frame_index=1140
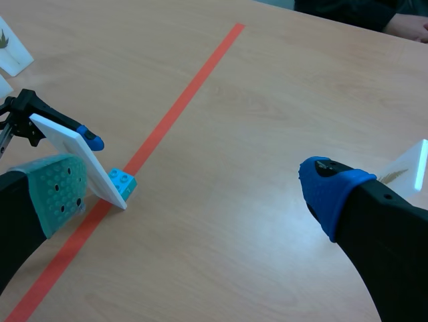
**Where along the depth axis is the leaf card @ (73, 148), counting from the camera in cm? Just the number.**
24.0

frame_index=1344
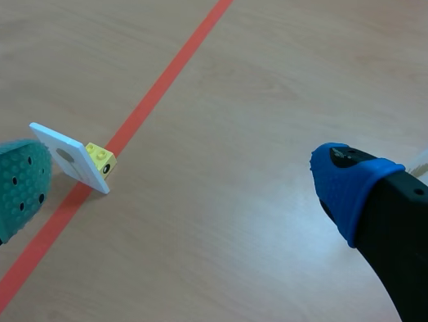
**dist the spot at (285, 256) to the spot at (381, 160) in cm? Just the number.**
25.0

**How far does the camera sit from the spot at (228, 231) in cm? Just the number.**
32.7

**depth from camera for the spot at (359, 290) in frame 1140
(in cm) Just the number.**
29.1

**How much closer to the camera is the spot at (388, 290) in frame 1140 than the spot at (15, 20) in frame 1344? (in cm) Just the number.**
40.0

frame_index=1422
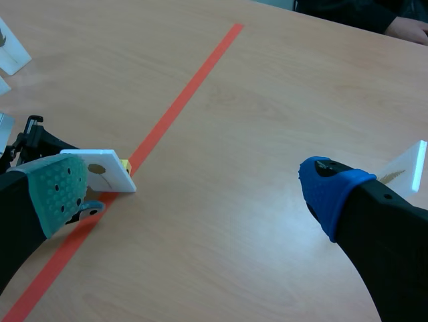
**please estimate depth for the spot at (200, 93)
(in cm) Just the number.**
43.6

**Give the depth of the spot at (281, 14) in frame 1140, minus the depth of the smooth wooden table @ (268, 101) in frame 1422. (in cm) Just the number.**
12.5

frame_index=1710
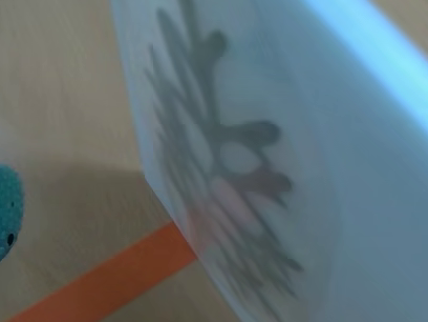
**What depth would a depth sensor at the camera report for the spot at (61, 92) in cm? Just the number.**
21.5

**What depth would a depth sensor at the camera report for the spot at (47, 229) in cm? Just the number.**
18.5

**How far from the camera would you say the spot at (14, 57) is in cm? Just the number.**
22.2

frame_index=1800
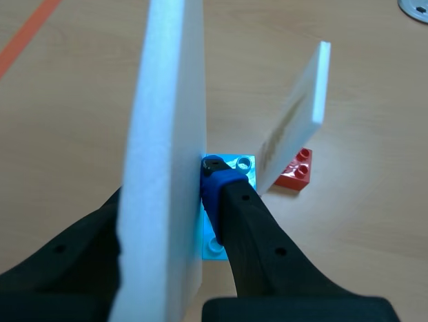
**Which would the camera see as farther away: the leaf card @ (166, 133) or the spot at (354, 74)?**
spot at (354, 74)

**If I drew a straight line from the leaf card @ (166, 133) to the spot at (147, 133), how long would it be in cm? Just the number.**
0.5

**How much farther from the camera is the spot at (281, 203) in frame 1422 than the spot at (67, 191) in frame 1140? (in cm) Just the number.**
23.7

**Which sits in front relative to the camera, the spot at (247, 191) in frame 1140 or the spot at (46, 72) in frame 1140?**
spot at (247, 191) in frame 1140

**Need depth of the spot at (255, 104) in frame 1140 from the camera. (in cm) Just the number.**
42.6

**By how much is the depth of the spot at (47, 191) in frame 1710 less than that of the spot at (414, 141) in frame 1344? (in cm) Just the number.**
19.2

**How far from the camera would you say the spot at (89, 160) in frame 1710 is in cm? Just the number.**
20.0

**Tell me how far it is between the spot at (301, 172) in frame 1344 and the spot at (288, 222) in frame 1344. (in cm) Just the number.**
6.0

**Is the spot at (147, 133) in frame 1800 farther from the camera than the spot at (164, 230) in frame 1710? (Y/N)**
N

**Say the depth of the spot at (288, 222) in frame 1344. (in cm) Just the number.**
33.4

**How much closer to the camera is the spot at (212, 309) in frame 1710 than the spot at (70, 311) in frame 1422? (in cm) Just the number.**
9.9

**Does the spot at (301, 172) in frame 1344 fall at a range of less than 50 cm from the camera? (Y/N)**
Y

